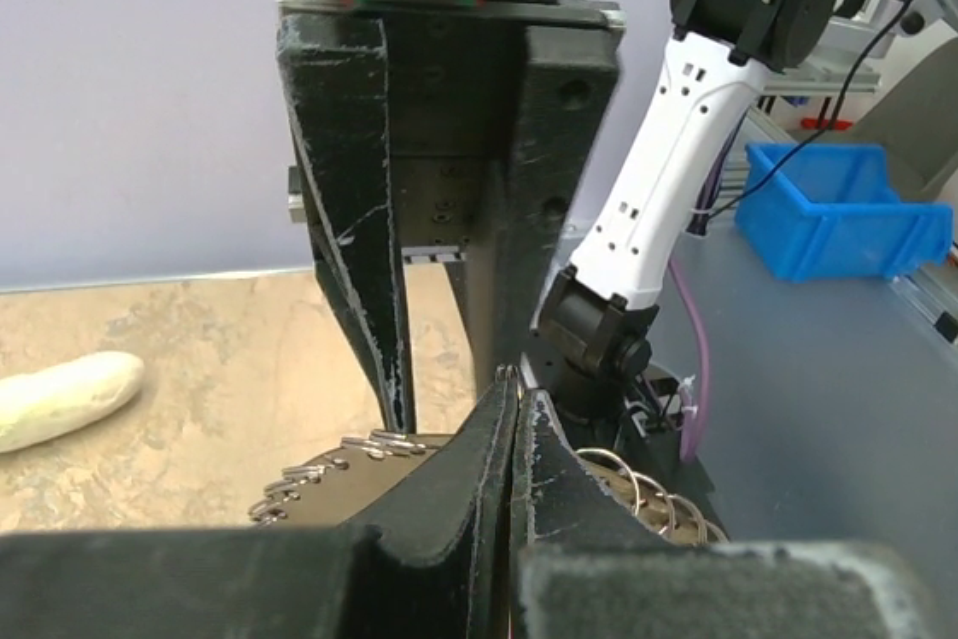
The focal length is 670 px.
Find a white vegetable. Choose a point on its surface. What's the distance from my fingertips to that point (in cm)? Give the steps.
Where the fingertips would meet: pixel (518, 399), depth ≈ 14.8 cm
White vegetable: pixel (45, 404), depth ≈ 48.8 cm
Ahead = object depth − fingertip depth = 48.8 − 14.8 = 34.0 cm
Right of the fingertips ≈ -37.1 cm
Down from the fingertips ≈ 6.1 cm
Distance = √(ahead² + right² + down²) = √(34.0² + (-37.1)² + 6.1²) = 50.7 cm
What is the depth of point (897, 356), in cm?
74.0
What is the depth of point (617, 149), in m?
0.805
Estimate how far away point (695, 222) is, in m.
0.858
